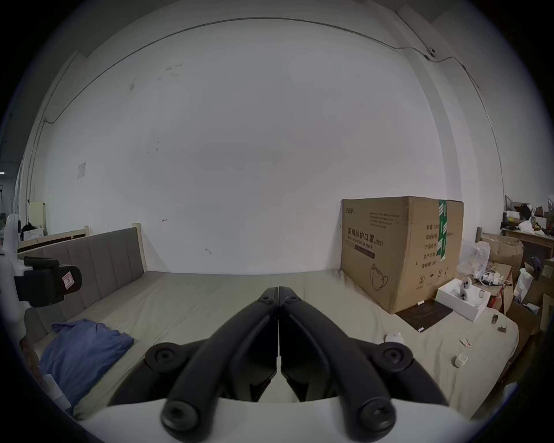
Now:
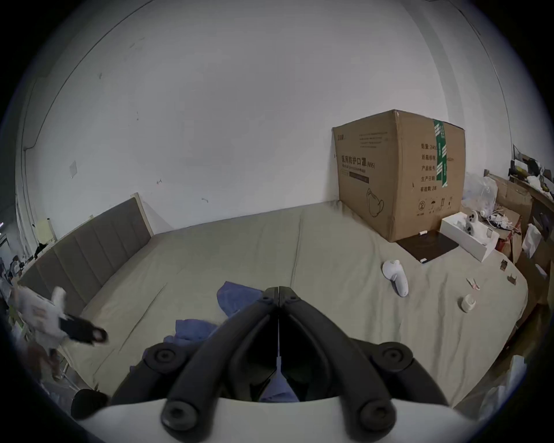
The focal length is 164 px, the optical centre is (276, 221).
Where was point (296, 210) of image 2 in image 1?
[298, 277]
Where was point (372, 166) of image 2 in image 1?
[380, 244]
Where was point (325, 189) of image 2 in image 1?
[328, 258]
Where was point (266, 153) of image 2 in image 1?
[278, 217]
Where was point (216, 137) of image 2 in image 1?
[231, 191]
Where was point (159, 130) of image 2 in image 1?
[176, 168]
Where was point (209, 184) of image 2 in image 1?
[216, 236]
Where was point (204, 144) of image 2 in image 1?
[218, 196]
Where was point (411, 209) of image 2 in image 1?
[412, 284]
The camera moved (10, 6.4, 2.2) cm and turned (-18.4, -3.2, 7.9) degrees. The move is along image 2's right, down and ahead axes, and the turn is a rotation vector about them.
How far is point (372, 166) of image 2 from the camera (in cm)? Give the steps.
In image 1: (380, 244)
Lens distortion: too large to triangulate
Estimated depth: about 59.9 cm
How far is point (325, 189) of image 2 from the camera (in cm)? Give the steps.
In image 1: (328, 258)
Lens distortion: small
With the camera's turn undone = (328, 258) rotated by (18.4, 3.2, -7.9) degrees = (339, 197)
Parallax in x = 339 - 325 = 14 px
Pixels from centre = 339 - 276 = 63 px
Depth = (focal length * move right - pixels from centre * move ahead) / parallax = (164 * 10 - 63 * 2.2) / 14 = (1640 - 138.6) / 14 = 1501.4 / 14 = 107.2 cm
